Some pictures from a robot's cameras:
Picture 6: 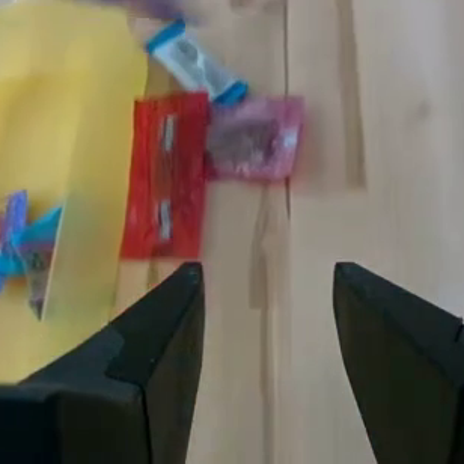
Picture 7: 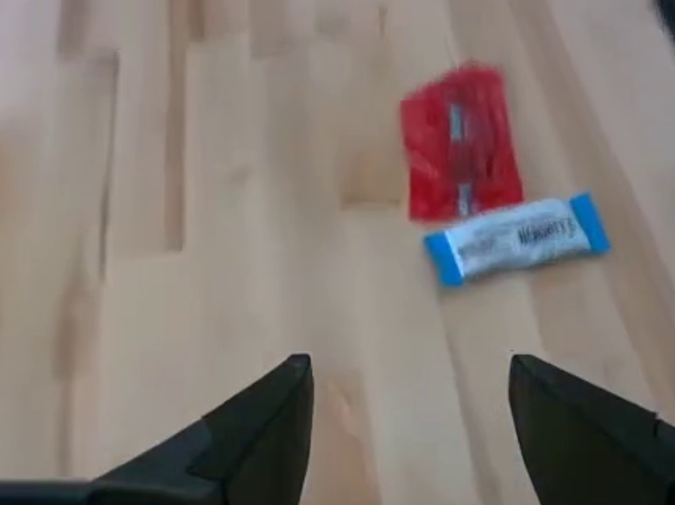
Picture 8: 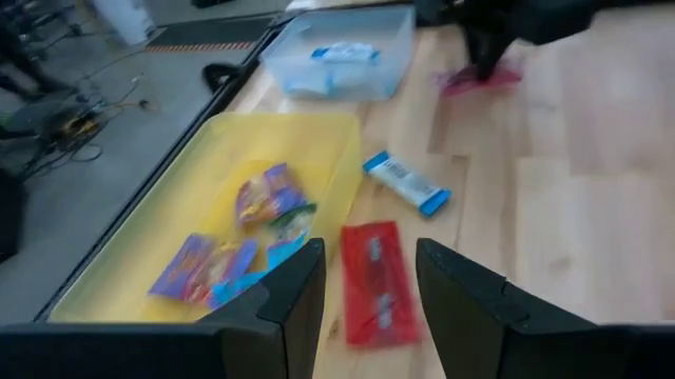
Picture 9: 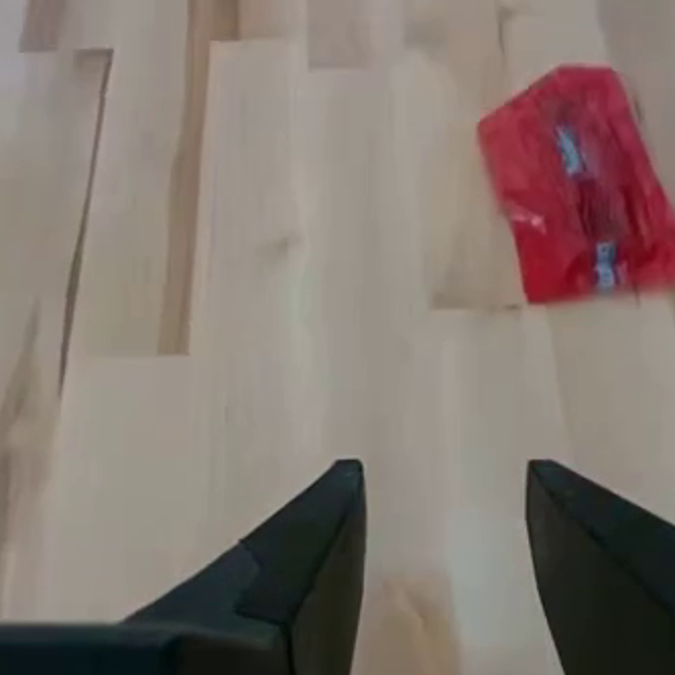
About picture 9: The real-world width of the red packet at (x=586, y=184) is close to 0.062 m.
